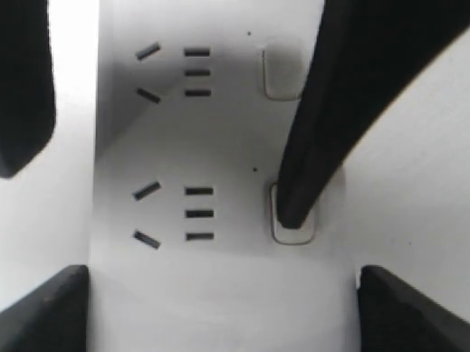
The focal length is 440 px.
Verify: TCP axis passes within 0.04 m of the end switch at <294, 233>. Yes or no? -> yes
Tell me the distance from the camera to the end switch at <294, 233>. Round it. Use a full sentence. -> From the viewpoint of this photo, the end switch at <294, 233> is 0.12 m away.
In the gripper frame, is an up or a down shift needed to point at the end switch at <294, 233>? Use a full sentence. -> In the gripper frame, pointing straight at the end switch at <294, 233> requires the gripper to move up.
